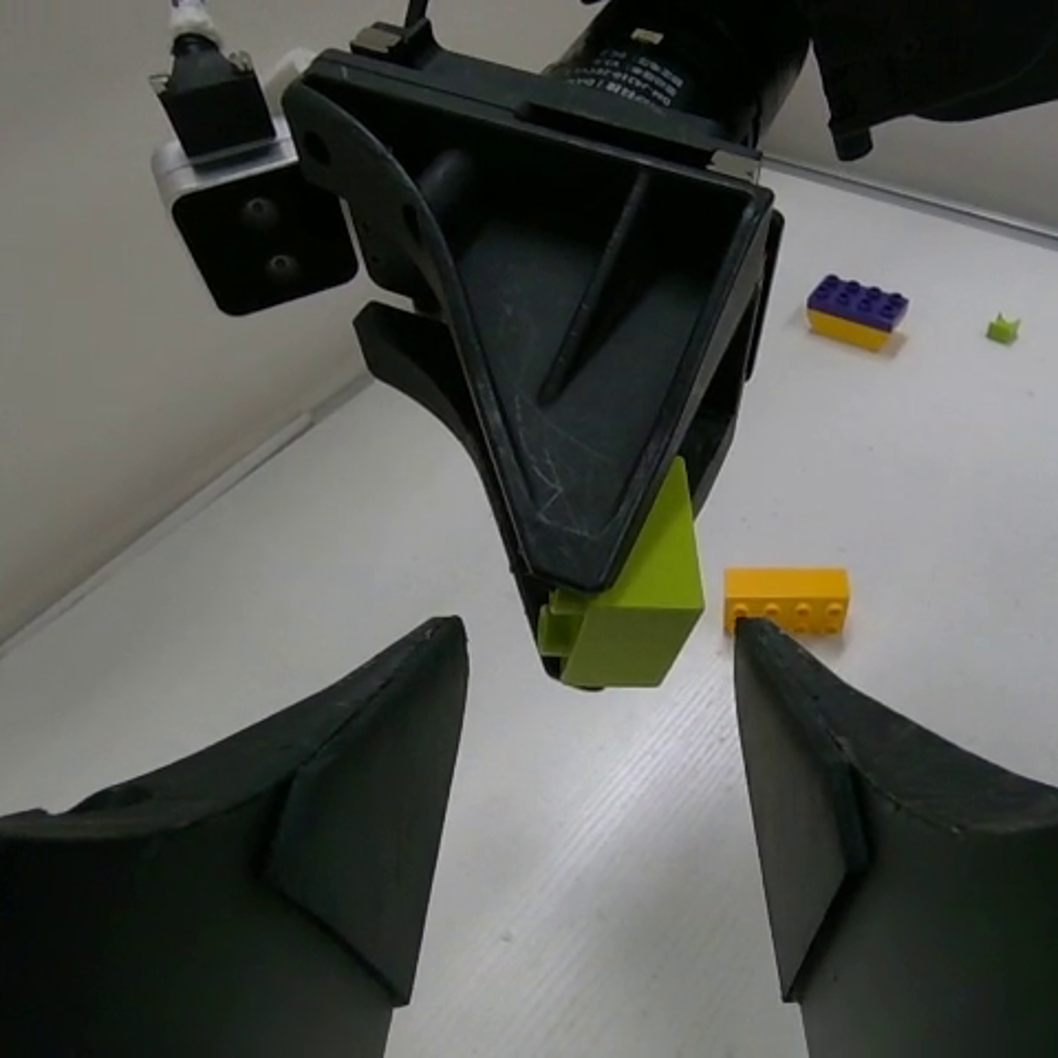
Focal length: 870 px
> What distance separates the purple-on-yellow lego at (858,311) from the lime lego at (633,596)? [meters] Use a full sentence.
In the real scene, the purple-on-yellow lego at (858,311) and the lime lego at (633,596) are separated by 0.510 m, point to point.
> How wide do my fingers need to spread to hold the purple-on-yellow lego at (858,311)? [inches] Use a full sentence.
Edge to edge, the purple-on-yellow lego at (858,311) spans 1.7 in.
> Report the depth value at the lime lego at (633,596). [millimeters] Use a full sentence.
The distance from the camera to the lime lego at (633,596) is 142 mm.
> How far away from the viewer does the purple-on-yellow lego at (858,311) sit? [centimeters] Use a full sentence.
Seen from the camera, the purple-on-yellow lego at (858,311) lies at a depth of 59.7 cm.
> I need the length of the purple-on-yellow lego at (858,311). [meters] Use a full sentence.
From one end to the other, the purple-on-yellow lego at (858,311) is roughly 0.066 m.
